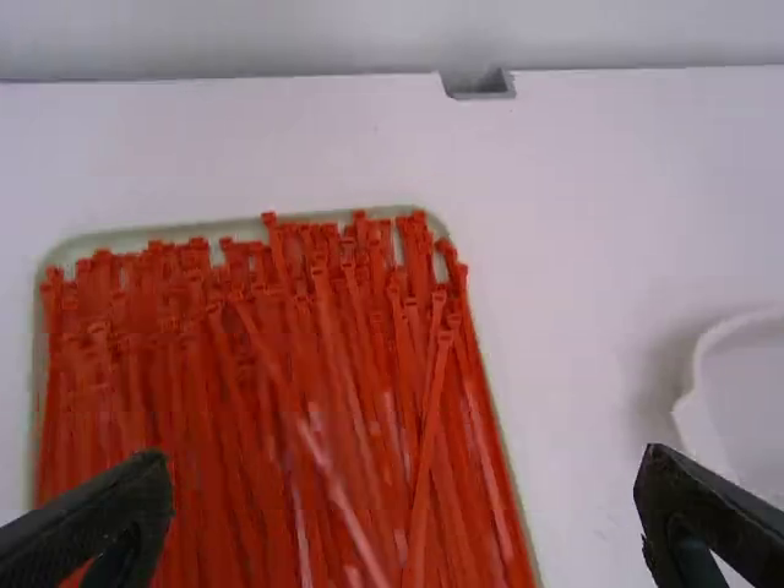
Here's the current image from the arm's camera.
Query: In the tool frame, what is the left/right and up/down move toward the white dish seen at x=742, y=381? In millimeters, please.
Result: right by 258 millimeters; down by 142 millimeters
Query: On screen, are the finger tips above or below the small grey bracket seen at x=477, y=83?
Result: below
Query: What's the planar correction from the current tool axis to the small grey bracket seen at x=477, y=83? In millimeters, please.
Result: right by 68 millimeters; up by 57 millimeters
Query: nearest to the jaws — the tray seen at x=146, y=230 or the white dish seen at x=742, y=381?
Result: the tray
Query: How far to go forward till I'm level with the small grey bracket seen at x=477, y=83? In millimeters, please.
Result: 413 millimeters
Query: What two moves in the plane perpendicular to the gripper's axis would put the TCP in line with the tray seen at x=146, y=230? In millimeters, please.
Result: left by 165 millimeters; down by 22 millimeters
